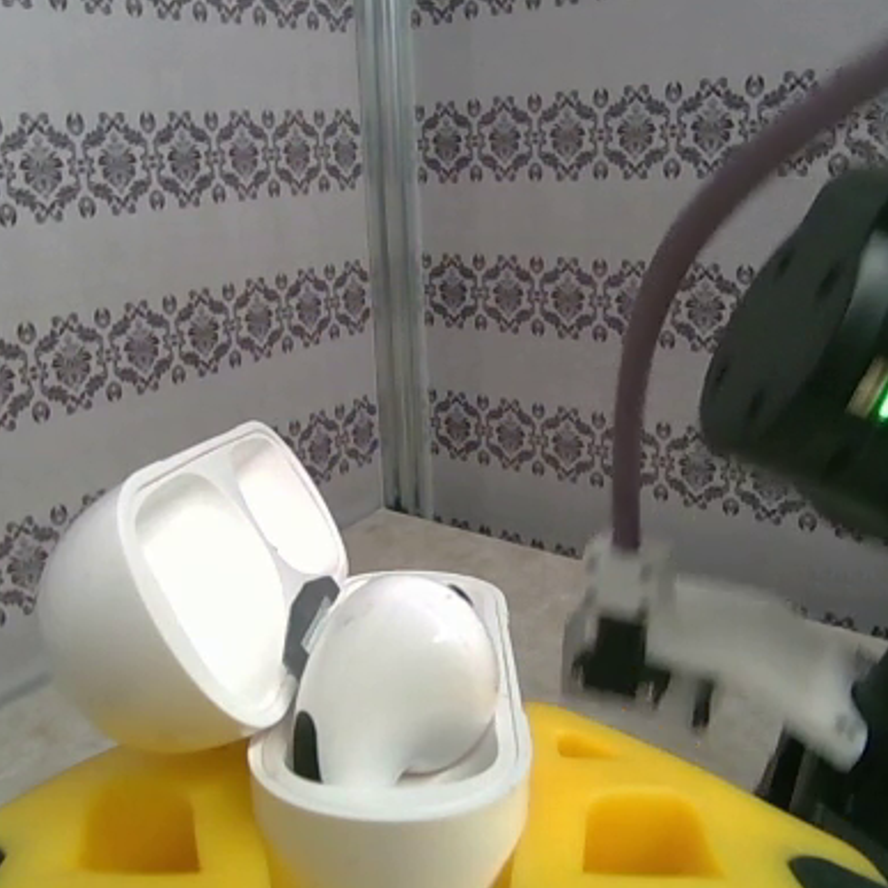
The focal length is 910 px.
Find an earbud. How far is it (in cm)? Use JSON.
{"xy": [398, 682], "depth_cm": 6.7}
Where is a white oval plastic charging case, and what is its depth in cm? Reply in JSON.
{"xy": [143, 590], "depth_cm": 6.0}
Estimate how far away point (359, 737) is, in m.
0.066
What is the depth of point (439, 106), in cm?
80.4
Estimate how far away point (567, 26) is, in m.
0.708
